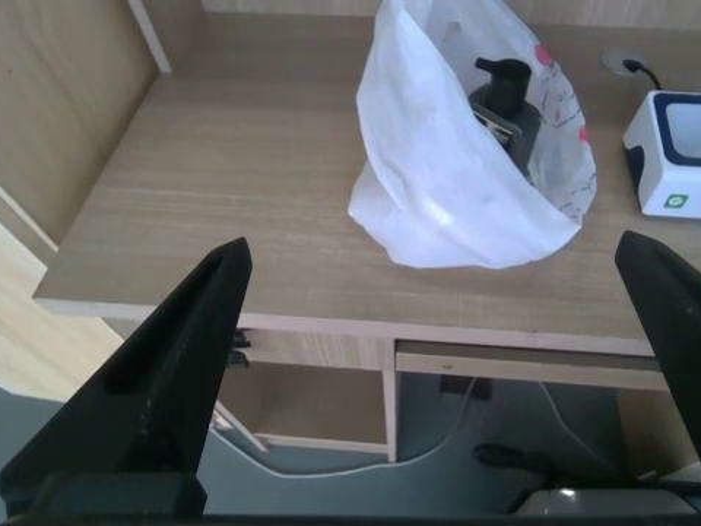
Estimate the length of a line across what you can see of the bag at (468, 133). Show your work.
Actual size ≈ 21.3 cm
Endpoints: (362, 131), (586, 136)
Size in pixels = sqrt((586 - 362)^2 + (136 - 131)^2) = 224 px
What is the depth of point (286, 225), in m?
0.458
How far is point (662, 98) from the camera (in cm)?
46.1
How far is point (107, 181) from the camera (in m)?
0.489
